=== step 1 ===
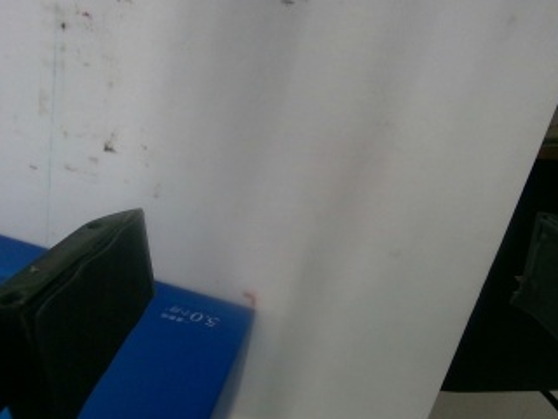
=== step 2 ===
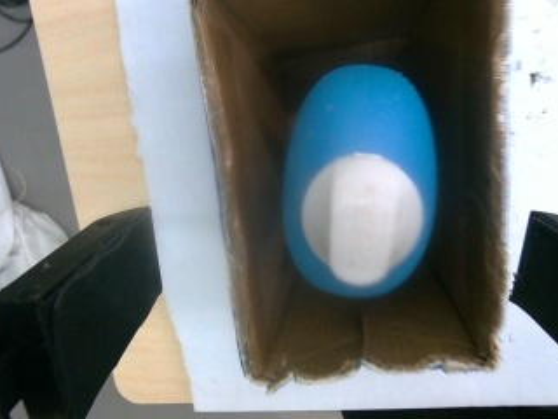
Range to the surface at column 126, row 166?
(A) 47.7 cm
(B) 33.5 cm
B
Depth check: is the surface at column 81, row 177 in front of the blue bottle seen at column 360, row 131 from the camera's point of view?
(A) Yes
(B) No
B
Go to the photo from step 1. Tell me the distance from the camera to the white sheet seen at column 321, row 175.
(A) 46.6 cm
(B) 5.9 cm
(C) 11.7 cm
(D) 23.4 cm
D
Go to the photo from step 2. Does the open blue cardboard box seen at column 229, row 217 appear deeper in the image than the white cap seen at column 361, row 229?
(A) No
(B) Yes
B
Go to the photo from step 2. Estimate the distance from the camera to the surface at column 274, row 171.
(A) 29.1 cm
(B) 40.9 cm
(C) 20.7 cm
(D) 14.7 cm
C
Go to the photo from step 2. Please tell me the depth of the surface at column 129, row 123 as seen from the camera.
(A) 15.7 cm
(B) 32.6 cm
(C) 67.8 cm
B
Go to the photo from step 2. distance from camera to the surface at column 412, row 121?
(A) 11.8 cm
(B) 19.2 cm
A
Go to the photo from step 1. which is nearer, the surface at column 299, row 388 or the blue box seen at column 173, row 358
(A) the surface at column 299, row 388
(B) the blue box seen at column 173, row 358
B
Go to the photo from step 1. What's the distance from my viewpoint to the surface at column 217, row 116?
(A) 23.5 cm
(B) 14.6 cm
A
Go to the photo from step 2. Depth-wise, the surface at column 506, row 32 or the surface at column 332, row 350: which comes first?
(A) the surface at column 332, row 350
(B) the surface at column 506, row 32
B
